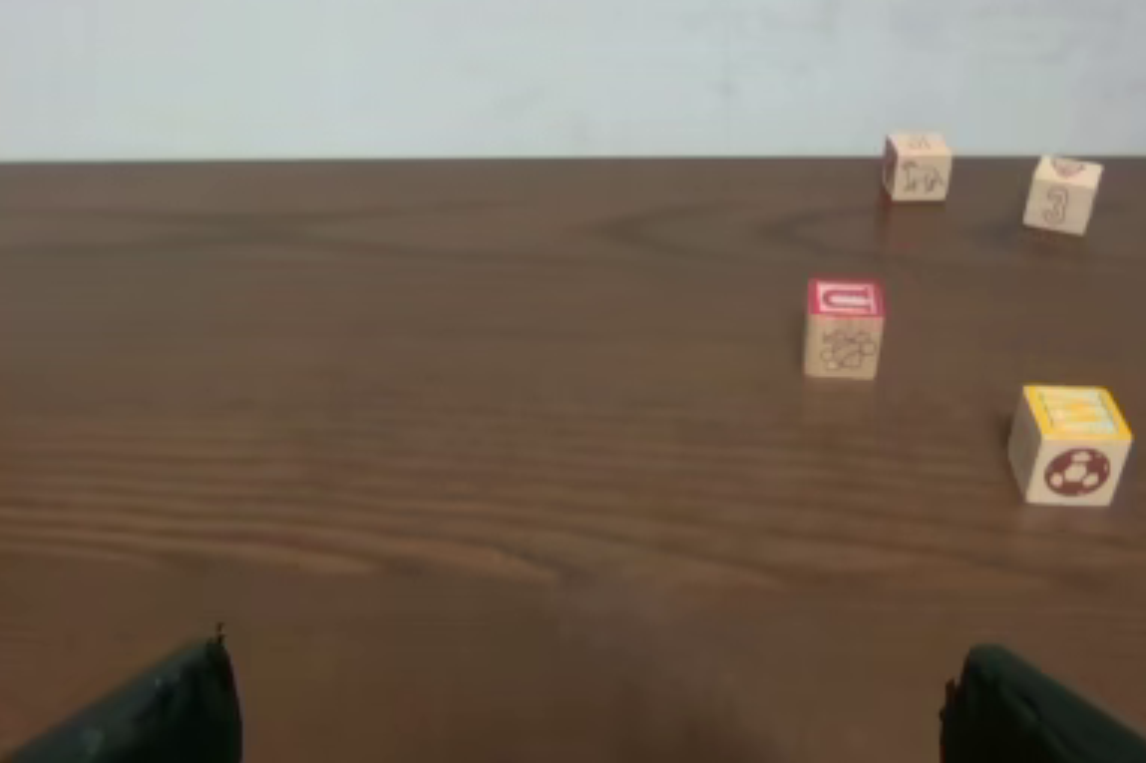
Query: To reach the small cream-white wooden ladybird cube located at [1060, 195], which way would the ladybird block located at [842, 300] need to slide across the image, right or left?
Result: right
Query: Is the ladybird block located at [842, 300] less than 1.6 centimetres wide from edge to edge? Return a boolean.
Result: false
